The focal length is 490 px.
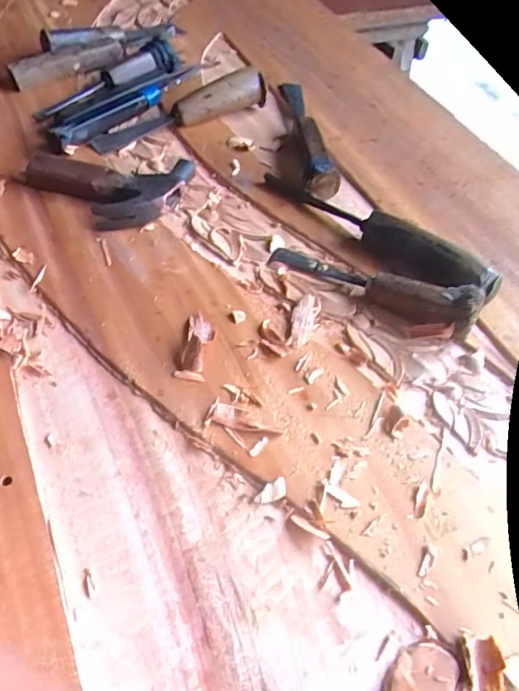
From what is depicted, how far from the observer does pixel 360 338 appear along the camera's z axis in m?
0.402

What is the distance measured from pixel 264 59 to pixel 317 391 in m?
0.503

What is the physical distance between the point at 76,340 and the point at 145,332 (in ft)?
0.175

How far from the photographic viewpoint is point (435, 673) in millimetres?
270

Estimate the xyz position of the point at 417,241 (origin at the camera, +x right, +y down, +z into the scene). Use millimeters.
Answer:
(137, -90, 423)

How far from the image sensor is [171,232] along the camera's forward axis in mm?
456

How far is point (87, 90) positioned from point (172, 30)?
0.171 m

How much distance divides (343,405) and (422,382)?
68 millimetres

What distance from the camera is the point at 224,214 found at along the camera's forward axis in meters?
0.474

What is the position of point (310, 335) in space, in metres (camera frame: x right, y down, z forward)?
(0.042, -0.008, 0.398)

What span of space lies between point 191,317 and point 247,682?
0.818 ft

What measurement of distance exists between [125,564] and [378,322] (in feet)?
0.861

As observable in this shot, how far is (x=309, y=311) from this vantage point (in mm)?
408

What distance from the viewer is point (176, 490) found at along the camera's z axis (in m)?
0.323

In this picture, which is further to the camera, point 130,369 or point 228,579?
point 130,369

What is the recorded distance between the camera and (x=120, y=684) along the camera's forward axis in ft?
0.856

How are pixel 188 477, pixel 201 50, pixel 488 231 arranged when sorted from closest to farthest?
1. pixel 188 477
2. pixel 488 231
3. pixel 201 50

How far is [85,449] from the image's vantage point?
1.100ft

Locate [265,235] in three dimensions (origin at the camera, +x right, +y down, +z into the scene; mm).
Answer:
(6, -104, 461)

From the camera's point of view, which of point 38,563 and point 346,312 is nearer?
point 38,563

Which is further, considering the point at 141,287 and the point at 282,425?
the point at 141,287

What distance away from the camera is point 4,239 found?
436 mm

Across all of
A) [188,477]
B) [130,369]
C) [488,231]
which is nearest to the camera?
[188,477]
